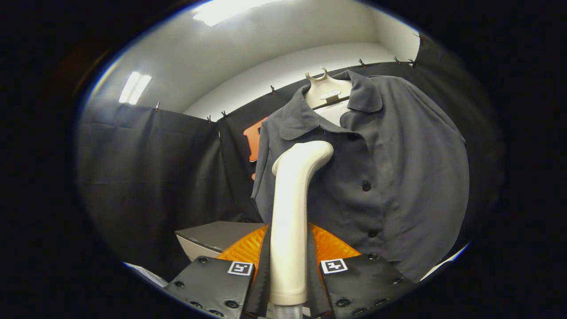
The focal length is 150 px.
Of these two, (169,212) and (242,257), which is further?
(169,212)

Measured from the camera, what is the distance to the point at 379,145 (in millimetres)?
204

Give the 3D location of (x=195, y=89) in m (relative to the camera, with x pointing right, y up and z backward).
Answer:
(-1.548, 1.464, -1.763)

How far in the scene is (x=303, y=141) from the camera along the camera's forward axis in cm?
27.1

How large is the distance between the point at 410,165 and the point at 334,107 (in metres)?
0.189

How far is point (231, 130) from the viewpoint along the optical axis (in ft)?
4.167

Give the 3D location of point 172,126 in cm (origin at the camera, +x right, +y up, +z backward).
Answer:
(-93.0, 35.5, -86.0)

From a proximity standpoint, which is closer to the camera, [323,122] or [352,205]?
[352,205]

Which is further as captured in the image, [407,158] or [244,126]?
[244,126]

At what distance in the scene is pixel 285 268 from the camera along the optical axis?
77 mm

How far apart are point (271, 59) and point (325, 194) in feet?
7.556

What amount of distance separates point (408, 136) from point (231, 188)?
1.332 m

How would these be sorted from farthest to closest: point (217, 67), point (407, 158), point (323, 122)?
point (217, 67) > point (323, 122) > point (407, 158)

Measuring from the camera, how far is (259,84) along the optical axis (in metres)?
1.569

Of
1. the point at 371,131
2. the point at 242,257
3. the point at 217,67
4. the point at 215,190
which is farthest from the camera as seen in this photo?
the point at 217,67

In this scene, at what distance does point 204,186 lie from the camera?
102.8 centimetres

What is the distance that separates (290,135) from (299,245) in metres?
0.234

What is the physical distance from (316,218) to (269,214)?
8.8cm

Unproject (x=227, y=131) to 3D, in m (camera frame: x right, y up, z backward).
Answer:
(-0.573, 0.371, -1.289)

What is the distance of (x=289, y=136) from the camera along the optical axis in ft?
0.937

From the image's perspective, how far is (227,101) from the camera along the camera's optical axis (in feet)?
5.749

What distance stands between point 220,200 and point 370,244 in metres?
1.180

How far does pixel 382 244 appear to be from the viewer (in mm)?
166
